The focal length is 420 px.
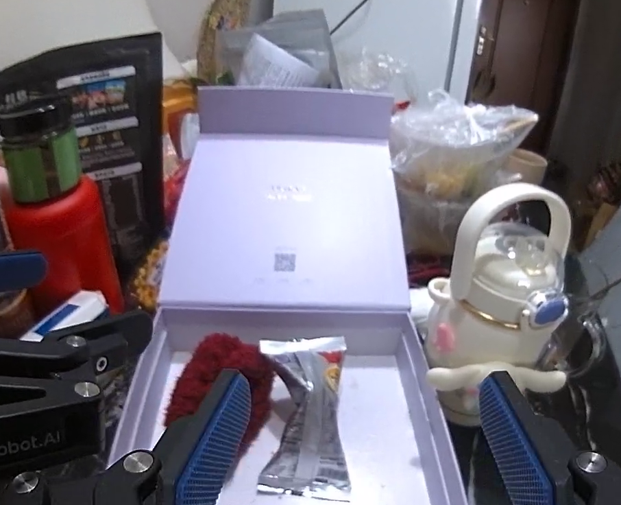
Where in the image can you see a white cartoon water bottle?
(504,289)

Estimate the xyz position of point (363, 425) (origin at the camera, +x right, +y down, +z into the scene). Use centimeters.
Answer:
(4.0, 14.0, 32.0)

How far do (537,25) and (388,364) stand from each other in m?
3.800

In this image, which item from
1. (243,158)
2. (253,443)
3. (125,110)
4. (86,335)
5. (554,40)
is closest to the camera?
(86,335)

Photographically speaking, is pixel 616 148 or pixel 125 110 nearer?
pixel 125 110

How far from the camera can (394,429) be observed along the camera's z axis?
317 millimetres

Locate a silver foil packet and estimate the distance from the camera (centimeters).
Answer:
(309, 413), 27.3 centimeters

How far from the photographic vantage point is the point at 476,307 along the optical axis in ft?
0.869

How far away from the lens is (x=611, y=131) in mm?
2249

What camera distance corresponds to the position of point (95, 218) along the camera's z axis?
34.7 centimetres

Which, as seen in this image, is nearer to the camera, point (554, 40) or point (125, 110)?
point (125, 110)

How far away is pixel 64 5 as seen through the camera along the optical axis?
1.442 feet

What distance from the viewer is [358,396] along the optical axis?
34.6cm

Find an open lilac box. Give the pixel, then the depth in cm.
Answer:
(446, 454), 24.7 cm

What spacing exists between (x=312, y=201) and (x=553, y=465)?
1.207 feet

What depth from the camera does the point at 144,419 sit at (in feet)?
0.947

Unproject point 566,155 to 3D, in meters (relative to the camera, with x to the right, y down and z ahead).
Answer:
(2.142, -0.848, 3.038)

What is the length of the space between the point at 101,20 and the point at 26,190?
0.372m

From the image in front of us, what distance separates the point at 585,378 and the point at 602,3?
346.8 centimetres

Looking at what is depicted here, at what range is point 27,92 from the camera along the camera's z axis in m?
0.348
